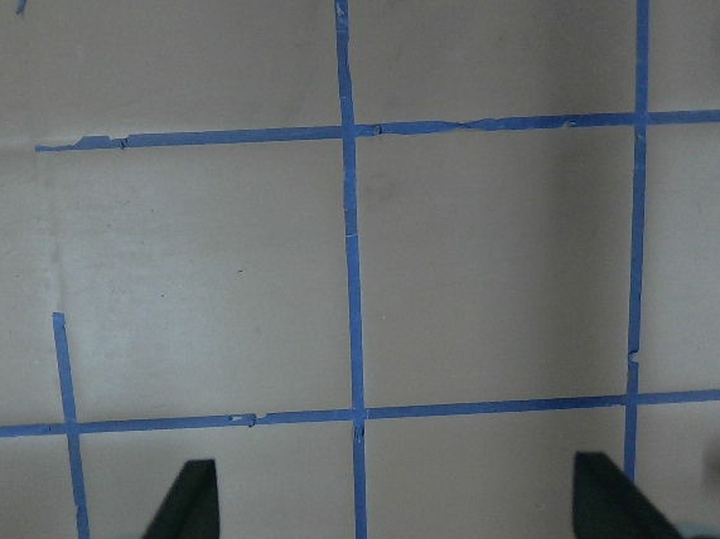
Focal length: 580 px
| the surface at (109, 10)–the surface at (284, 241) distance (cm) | 22.5 |
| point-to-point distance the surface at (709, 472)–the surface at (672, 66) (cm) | 36.1 |
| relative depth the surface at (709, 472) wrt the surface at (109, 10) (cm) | 8.7 |
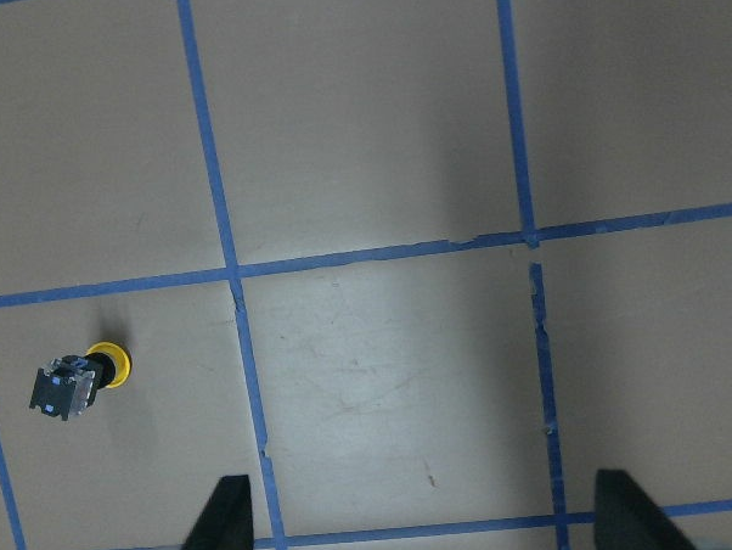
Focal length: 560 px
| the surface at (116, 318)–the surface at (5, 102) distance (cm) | 18.9 |
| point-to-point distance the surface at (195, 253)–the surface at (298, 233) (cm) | 8.6 |
